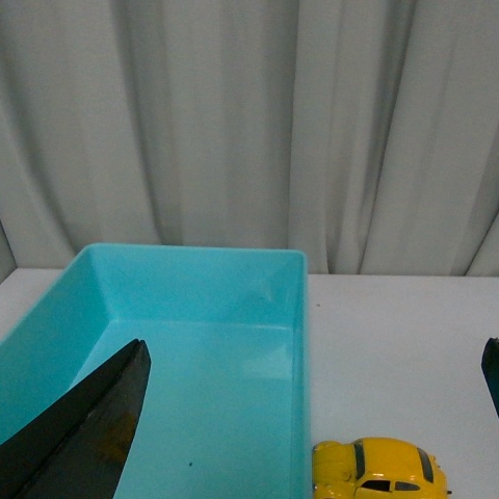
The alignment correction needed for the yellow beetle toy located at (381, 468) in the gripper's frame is 71 mm right and 216 mm down.
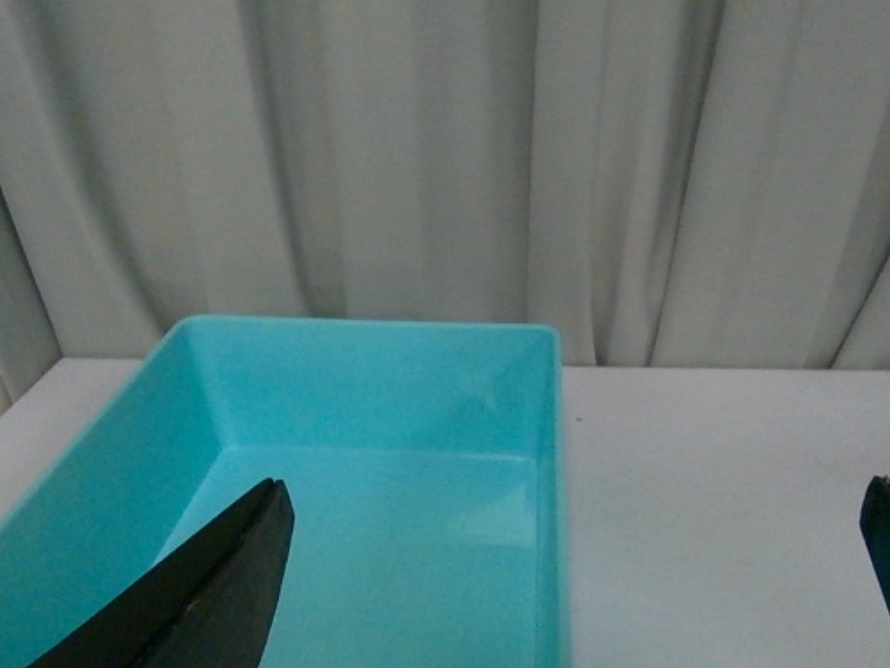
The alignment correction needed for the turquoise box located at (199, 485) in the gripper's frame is 208 mm left and 250 mm down.
